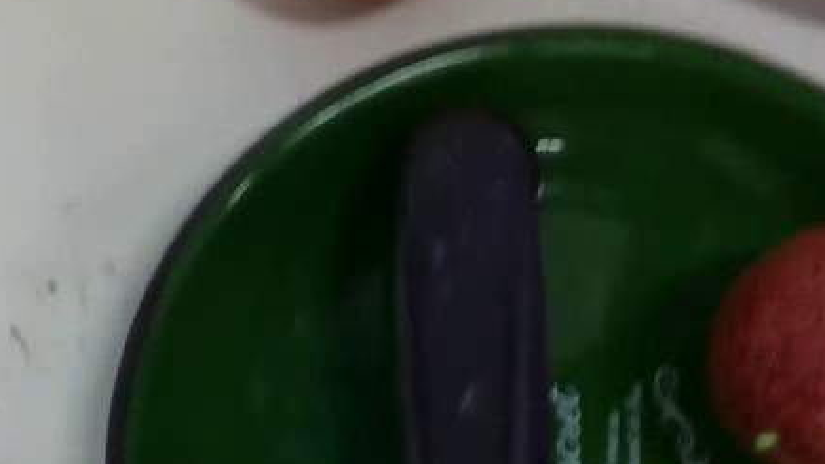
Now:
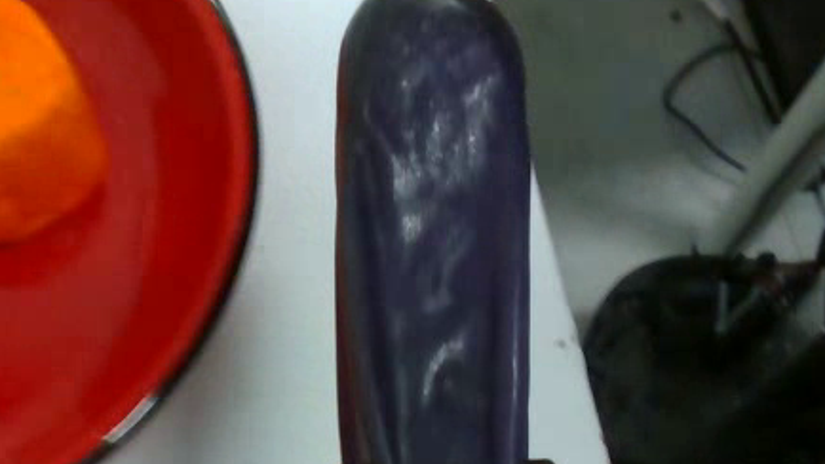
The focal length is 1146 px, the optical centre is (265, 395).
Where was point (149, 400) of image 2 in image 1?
out of view
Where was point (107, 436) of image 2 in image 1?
out of view
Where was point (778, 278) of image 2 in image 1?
out of view
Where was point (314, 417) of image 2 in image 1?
out of view
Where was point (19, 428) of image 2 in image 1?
out of view
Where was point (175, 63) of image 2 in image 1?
out of view
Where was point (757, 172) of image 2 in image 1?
out of view
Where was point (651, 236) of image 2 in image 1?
out of view
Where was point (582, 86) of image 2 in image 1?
out of view
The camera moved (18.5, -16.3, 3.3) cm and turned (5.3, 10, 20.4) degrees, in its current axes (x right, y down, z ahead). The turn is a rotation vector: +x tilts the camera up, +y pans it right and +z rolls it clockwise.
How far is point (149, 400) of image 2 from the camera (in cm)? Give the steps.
In image 1: out of view, so can't triangulate
Depth by eye ≈ 31.1 cm
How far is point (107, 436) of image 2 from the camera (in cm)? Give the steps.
In image 1: out of view, so can't triangulate
Depth by eye ≈ 30.5 cm
